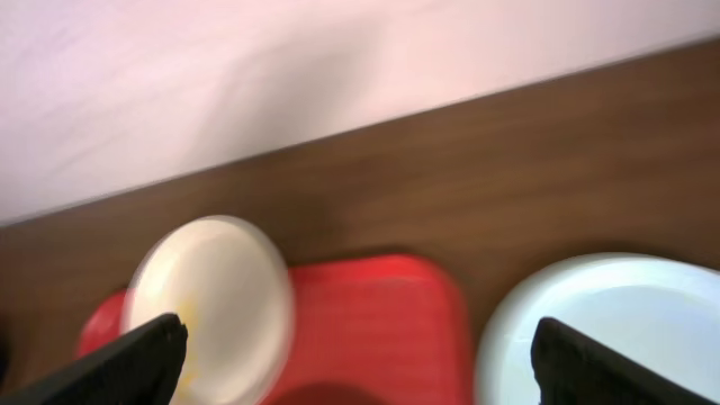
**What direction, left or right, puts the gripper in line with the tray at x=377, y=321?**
right

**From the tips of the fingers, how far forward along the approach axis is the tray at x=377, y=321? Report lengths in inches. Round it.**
6 inches

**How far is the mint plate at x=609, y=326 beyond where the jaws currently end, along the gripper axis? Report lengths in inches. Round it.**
4 inches

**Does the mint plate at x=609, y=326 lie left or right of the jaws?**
right

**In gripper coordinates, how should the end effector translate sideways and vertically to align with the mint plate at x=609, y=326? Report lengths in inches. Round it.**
7 inches to the right / 4 inches down

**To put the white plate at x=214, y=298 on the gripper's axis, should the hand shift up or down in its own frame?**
down

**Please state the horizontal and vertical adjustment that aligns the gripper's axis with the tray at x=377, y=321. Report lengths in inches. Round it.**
1 inch to the right / 6 inches down

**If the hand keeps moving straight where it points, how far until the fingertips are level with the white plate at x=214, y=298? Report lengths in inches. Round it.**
9 inches

